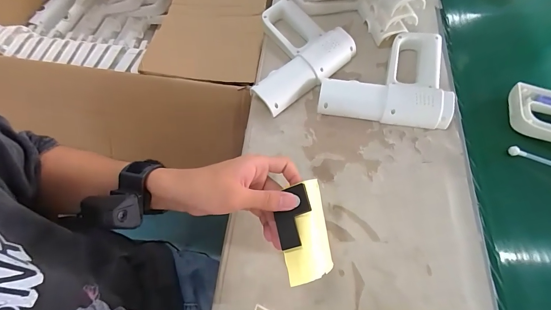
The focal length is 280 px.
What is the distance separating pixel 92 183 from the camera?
1.102 feet

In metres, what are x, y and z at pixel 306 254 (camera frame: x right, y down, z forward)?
(0.032, 0.101, 0.284)

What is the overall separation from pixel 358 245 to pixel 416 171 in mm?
141

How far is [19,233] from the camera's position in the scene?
252mm

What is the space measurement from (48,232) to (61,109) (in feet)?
1.143

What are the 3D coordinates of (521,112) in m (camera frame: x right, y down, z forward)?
(0.400, -0.070, 0.451)

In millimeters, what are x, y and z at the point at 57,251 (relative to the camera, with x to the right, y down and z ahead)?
(-236, 105, 307)

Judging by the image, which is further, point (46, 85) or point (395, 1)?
point (46, 85)

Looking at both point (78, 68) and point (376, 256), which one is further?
point (78, 68)

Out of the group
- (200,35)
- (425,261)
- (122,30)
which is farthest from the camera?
(122,30)

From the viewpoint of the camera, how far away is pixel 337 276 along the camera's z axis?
0.358m

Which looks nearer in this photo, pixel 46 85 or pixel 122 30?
pixel 46 85

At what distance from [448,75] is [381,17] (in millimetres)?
160

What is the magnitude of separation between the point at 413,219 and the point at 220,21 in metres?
0.558

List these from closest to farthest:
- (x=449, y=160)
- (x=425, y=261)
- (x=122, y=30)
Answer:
(x=425, y=261) → (x=449, y=160) → (x=122, y=30)

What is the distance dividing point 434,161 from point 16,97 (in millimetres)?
753

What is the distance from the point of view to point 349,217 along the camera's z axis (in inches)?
15.53

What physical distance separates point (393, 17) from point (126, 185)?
0.478 metres

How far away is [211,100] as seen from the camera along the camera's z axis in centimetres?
52.1

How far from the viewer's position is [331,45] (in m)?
0.491

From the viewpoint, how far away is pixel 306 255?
0.284 metres

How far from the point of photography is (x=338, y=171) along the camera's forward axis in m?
0.422

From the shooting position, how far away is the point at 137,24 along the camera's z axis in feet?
2.768
